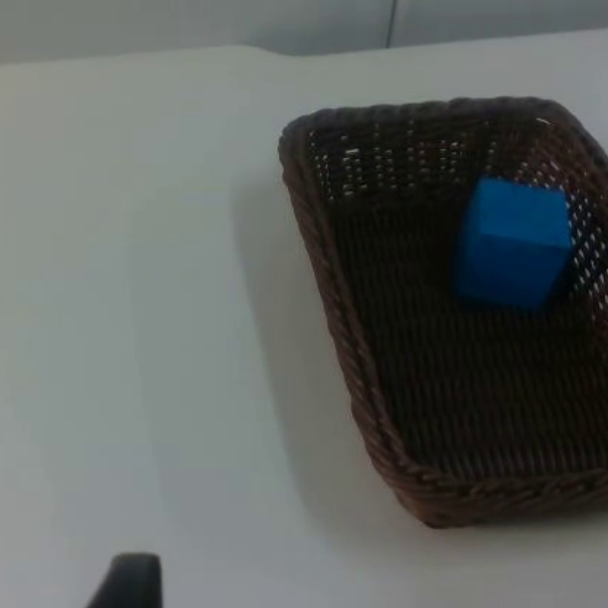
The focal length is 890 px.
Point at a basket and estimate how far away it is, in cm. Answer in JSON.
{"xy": [493, 412], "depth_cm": 48.3}
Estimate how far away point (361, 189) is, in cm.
58.3
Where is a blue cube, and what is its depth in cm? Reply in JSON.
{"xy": [516, 244], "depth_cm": 49.3}
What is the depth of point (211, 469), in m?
0.47
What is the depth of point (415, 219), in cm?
58.7
